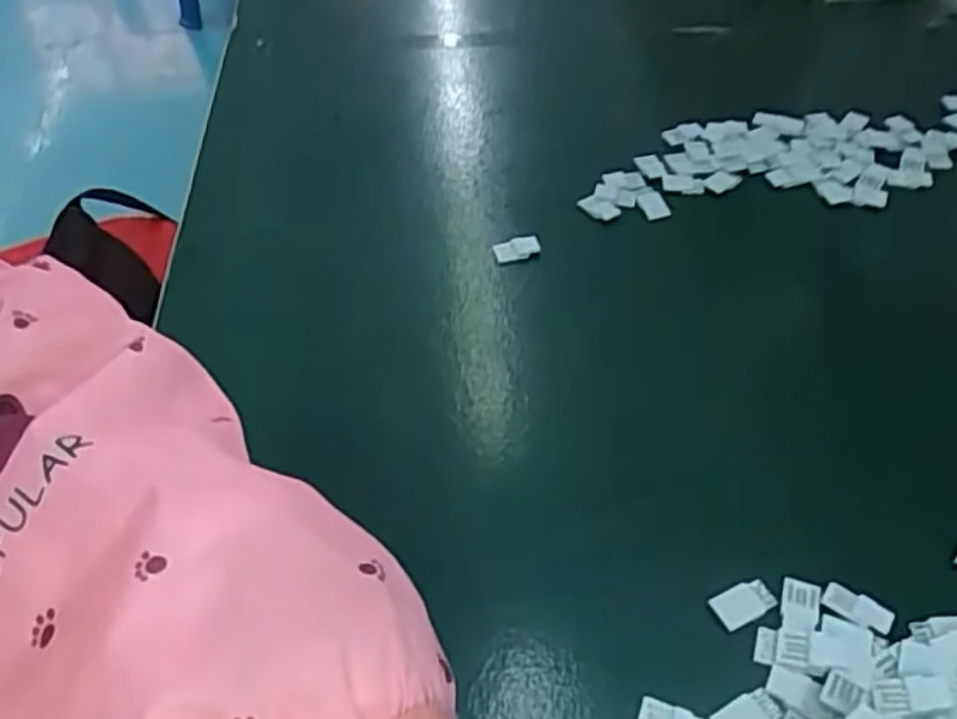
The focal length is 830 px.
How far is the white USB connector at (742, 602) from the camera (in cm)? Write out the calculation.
Edges: (717, 617), (769, 590)
True span ≈ 1.9 cm
Span in the image = √((769 - 717)² + (617 - 590)²) = 59 px
Distance from the camera = focal length · true span / span in the image = 830 · 1.9 / 59 = 26.7 cm
